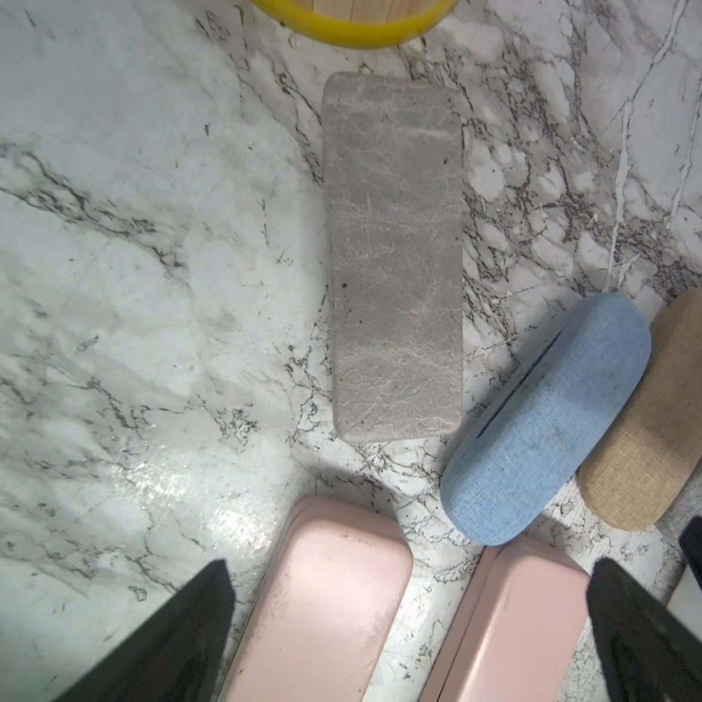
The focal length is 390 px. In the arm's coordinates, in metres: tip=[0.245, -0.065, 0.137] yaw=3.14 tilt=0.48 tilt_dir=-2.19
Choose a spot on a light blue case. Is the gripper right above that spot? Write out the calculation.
Light blue case: at (532, 437)
Going straight down, the gripper lands at: (334, 433)
Gap right in the image ~ 0.099 m
Gap up in the image ~ 0.000 m
Image right, in the arm's axes = (cos(yaw), sin(yaw)) = (cos(3.14), sin(3.14)) = (-1.000, 0.002)
Image up, in the arm's axes = (-sin(yaw), cos(yaw)) = (-0.002, -1.000)
Move = gap right * image right + gap up * image up = 0.099 * (-1.000, 0.002) + 0.000 * (-0.002, -1.000) = (-0.099, 0.000) m
Goal = tip + move = (0.245, -0.065) + (-0.099, 0.000) = (0.146, -0.065) m
Distance to move = sqrt((-0.099)**2 + 0.000**2) = 0.099 m
Lined up (within 0.02 m)? 0.099 >= 0.02, so no
